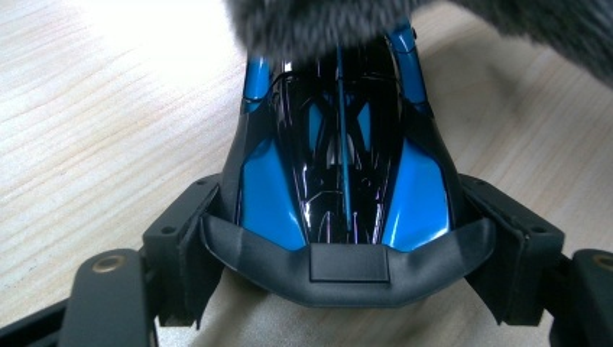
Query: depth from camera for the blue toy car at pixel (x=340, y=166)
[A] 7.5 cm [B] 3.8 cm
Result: A
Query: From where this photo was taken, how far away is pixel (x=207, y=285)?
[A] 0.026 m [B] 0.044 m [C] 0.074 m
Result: C
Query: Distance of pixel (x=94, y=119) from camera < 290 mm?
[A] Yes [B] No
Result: A
